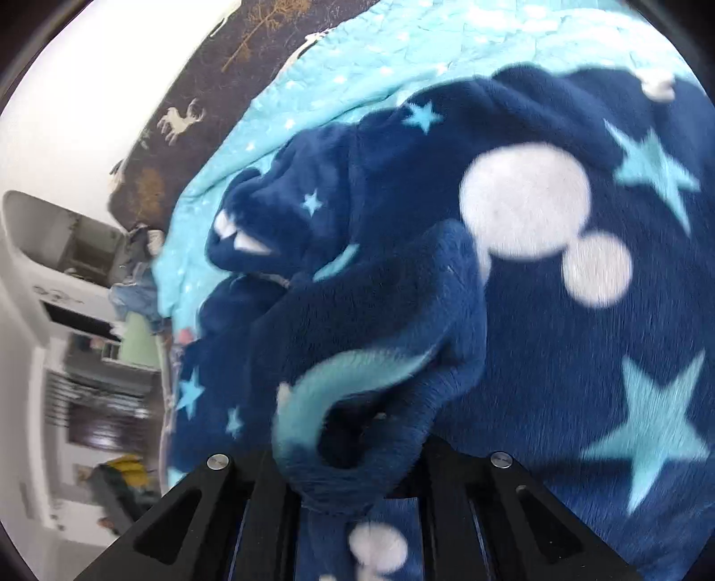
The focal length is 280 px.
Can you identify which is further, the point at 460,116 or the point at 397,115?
the point at 397,115

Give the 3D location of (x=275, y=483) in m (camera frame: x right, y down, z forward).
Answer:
(-0.023, 0.047, 0.064)

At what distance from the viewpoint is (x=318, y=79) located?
36.0 centimetres

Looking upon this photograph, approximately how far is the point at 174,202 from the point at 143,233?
17.7 centimetres

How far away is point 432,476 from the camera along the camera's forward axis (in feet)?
0.220

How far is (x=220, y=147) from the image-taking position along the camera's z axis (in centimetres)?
56.3

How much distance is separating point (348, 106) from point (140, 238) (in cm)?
91.6

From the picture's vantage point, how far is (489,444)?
86mm

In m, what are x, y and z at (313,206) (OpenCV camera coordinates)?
(-0.031, -0.074, 0.178)

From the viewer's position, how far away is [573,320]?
0.253 feet

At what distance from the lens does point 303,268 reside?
0.176 m

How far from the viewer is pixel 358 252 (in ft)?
0.513

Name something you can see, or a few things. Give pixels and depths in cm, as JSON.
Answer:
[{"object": "fleece", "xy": [513, 277], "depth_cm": 9.8}]

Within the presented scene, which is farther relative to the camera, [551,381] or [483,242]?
[483,242]

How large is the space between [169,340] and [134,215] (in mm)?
570

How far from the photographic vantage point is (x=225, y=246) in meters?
0.194

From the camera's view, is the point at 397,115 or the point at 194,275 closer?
the point at 397,115

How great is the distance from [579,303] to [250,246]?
19.8 cm
